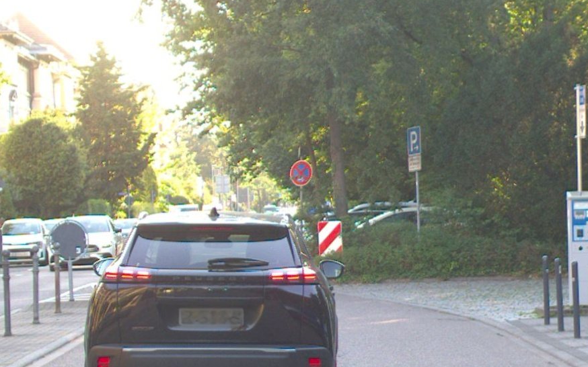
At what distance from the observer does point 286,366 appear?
49.1ft

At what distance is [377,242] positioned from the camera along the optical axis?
50157 mm

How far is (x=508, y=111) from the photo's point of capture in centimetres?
5007

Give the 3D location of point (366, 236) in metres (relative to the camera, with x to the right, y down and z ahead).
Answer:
(1.59, 1.16, 50.00)

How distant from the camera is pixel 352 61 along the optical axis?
48.0 m

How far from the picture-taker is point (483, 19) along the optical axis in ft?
180

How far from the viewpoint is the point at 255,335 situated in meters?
15.1

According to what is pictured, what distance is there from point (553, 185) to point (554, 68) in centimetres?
250

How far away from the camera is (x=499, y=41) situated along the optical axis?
2364 inches

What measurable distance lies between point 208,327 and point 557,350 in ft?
38.4

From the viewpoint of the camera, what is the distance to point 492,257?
49659 millimetres

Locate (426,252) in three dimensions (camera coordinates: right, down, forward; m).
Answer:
(2.86, 1.47, 49.63)

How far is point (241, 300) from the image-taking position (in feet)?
49.2

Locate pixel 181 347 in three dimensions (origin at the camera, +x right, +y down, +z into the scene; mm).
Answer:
(-739, 1066, 15089)
